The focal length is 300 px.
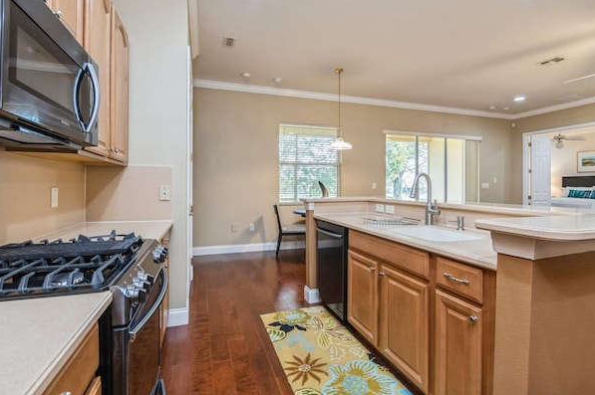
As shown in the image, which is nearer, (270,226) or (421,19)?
(421,19)

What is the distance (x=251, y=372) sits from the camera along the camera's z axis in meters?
1.89

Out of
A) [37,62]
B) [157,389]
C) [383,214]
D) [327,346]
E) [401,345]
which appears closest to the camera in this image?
[37,62]

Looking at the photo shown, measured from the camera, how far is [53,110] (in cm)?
102

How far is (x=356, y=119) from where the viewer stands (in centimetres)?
582

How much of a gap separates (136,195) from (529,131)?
816 centimetres

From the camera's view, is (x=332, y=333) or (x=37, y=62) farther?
(x=332, y=333)

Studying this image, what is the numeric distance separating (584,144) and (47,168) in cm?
1140

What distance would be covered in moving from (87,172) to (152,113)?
2.21 feet

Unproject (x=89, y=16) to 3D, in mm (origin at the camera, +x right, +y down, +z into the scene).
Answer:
(-1091, -950, 1540)

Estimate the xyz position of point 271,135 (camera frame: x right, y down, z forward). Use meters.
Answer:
(-0.46, -1.10, 5.23)

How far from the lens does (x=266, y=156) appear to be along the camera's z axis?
5.21 metres

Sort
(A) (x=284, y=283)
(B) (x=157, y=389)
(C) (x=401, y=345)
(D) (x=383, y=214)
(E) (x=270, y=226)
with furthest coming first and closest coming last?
(E) (x=270, y=226), (A) (x=284, y=283), (D) (x=383, y=214), (C) (x=401, y=345), (B) (x=157, y=389)

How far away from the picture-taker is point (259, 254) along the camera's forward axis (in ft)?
16.2

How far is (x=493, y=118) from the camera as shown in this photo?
23.1 feet

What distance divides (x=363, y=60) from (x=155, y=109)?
9.49 feet

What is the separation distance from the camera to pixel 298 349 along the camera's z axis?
7.03 ft

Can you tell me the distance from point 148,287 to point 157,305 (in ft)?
0.62

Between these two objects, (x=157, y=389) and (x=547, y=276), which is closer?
(x=547, y=276)

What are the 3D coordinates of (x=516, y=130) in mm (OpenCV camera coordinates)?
(5300, -1616, 7129)

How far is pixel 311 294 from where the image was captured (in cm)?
295

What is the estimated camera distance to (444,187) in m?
6.72

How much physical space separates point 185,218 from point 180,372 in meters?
1.16
